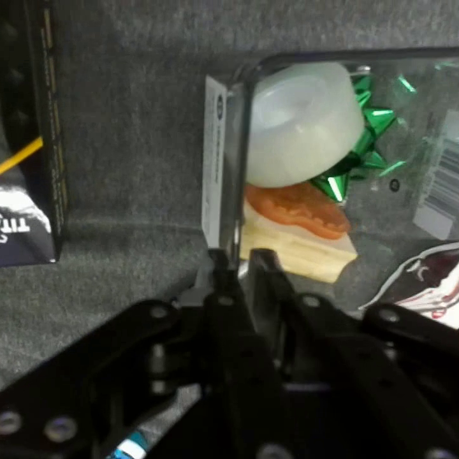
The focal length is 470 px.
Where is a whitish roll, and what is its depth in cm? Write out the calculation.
Pixel: (307, 115)
Endpoints: (305, 64), (305, 180)
Size in pixels = 180 − 64 = 116 px
True size ≈ 4.8 cm
Depth = focal length × true size / size in pixels = 470 × 4.8 / 116 = 19.4 cm
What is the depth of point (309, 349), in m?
0.114
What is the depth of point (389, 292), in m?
0.277
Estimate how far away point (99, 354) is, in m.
0.102
